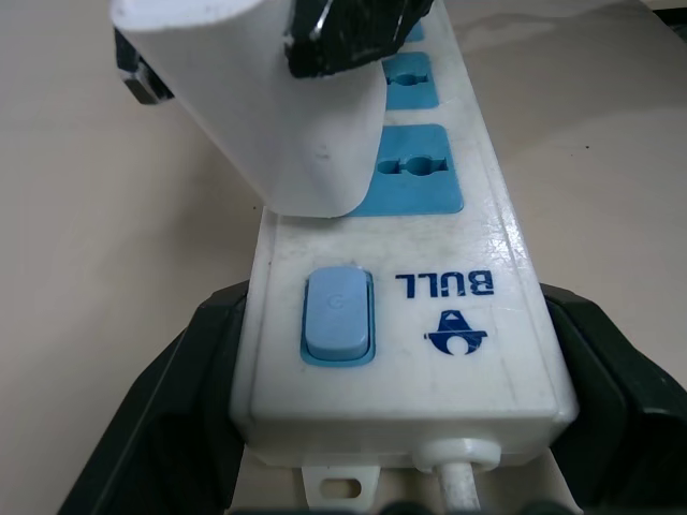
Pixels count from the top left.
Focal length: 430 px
Input: Give me the depth of the long white plastic power strip at column 414, row 323. Use centimetres. Format: JSON
Output: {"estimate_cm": 7.5}
Input: distance from camera to the spot at column 252, row 88 in centimetres? Format: JSON
Output: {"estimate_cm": 5.3}
Input: I'm trying to tell which is farther from the camera, the spot at column 381, row 424 or the spot at column 595, row 144. Format: JSON
Output: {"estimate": "spot at column 595, row 144"}
Input: Give me the range from the camera to the spot at column 234, row 394. Use centimetres. Format: JSON
Output: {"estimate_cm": 6.9}
Input: Q: distance between the spot at column 476, row 354 and the spot at column 234, row 394 in centimetres? Format: JSON
Output: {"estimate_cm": 4.1}
Input: Where along the depth axis is the spot at column 476, row 354, counting from the camera in centimetres? Format: JSON
Output: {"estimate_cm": 7.0}
Input: Quick one: depth of the spot at column 505, row 281 in centimetres? Format: JSON
Output: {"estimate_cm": 7.8}
